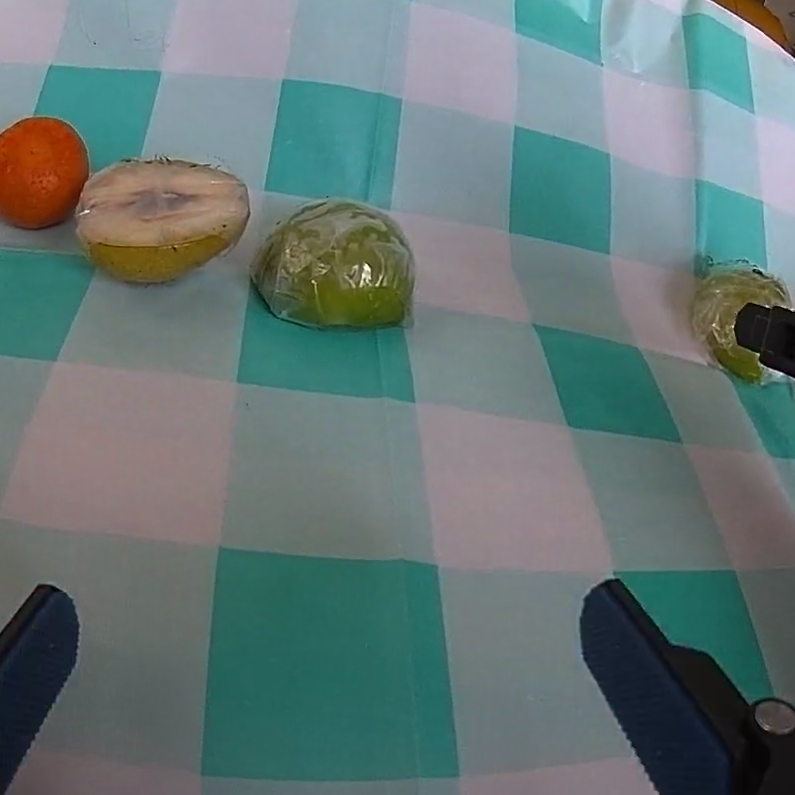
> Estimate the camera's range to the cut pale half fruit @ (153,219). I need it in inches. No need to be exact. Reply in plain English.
The depth is 7 inches.
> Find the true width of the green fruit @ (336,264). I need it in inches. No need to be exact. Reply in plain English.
Close to 2 inches.
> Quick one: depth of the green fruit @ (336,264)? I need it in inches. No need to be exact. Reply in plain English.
Maybe 8 inches.
